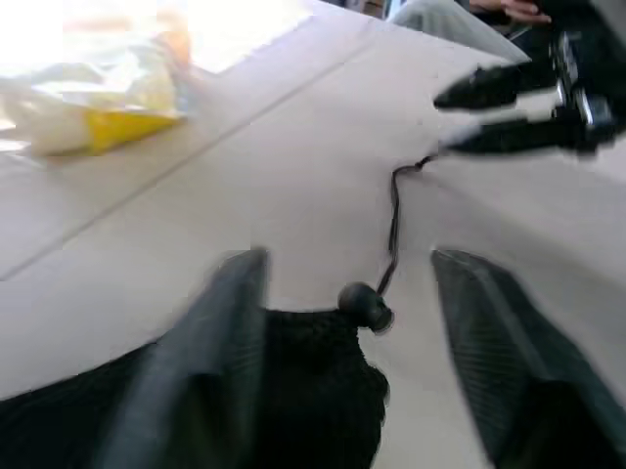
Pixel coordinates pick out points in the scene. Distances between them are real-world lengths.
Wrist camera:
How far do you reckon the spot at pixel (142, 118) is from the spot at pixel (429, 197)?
195 millimetres
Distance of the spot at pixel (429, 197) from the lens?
247 millimetres
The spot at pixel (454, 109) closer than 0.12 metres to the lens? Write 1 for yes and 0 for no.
0
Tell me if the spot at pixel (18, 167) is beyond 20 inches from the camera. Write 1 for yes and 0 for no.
0
